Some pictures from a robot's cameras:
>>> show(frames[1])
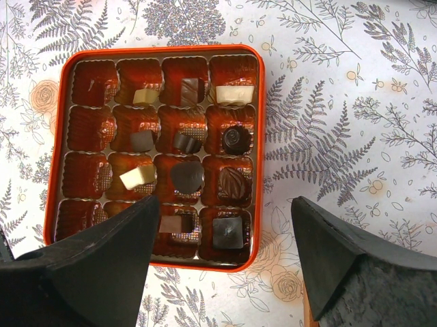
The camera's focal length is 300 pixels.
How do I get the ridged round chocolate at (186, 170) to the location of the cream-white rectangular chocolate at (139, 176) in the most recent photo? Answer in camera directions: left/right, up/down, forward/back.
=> Left by 4.2cm, down by 0.6cm, forward by 0.0cm.
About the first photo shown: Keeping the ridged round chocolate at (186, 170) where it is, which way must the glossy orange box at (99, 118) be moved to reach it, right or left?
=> Right.
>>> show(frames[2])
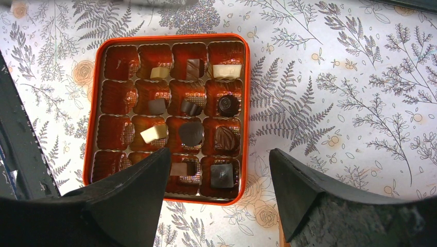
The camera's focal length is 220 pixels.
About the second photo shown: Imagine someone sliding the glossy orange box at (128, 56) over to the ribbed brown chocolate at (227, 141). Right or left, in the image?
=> Right.
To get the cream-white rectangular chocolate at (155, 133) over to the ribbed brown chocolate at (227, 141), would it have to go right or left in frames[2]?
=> Right.
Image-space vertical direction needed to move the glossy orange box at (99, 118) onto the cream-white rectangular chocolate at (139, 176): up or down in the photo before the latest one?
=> Down.
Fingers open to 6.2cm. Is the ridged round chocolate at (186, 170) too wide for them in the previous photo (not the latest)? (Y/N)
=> N.
